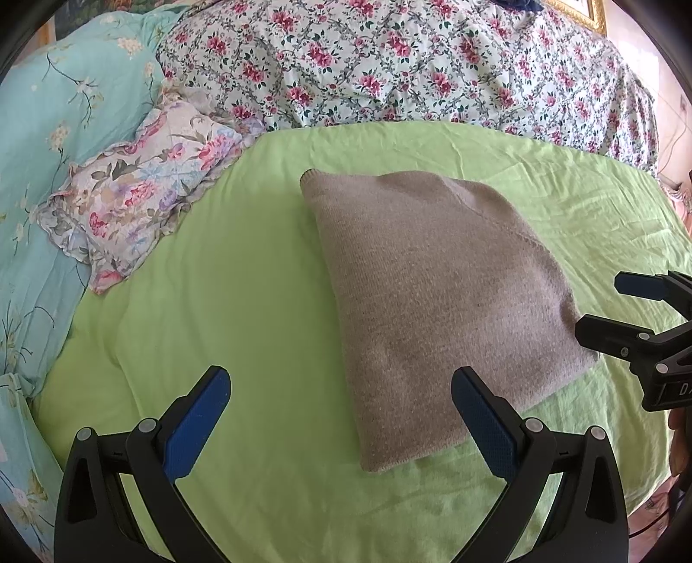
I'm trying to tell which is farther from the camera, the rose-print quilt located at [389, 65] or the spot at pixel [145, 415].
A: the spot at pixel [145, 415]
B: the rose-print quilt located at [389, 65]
B: the rose-print quilt located at [389, 65]
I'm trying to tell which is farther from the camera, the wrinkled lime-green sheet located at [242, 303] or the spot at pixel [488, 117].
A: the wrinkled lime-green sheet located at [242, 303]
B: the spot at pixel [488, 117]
B: the spot at pixel [488, 117]
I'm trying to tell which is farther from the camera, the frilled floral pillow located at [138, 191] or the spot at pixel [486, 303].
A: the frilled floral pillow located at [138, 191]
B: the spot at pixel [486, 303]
A: the frilled floral pillow located at [138, 191]
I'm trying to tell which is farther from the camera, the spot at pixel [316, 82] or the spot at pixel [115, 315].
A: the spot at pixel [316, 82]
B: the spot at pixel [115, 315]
A: the spot at pixel [316, 82]
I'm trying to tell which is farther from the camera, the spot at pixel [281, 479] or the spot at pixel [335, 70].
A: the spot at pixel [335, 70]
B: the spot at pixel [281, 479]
A: the spot at pixel [335, 70]
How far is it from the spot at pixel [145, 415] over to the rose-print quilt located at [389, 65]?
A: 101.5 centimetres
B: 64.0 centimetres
B: 64.0 centimetres
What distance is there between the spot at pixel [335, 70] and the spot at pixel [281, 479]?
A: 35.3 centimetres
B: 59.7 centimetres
B: 59.7 centimetres
